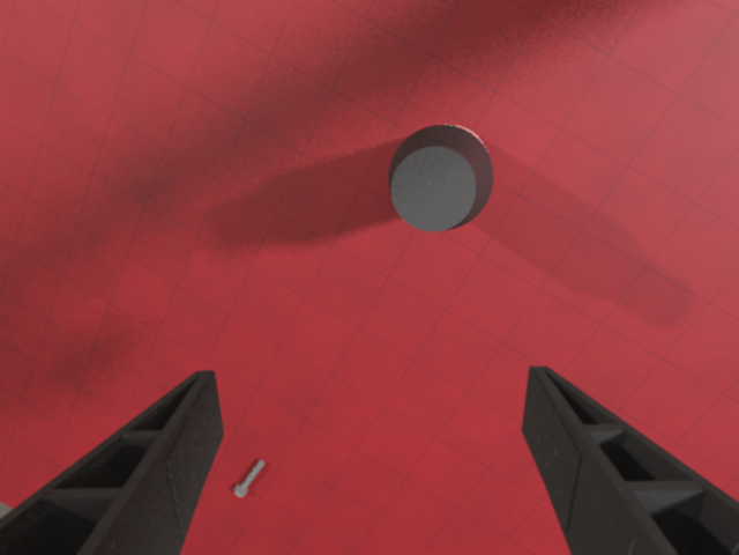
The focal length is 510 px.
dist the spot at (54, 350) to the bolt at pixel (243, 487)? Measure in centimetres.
18.5 centimetres

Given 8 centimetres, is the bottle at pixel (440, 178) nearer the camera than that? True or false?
false

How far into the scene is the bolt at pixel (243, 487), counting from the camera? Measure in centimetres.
39.6 centimetres

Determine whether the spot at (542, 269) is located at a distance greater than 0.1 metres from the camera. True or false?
true

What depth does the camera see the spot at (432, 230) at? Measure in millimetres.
184 millimetres

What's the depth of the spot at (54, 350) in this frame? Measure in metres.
0.404 metres

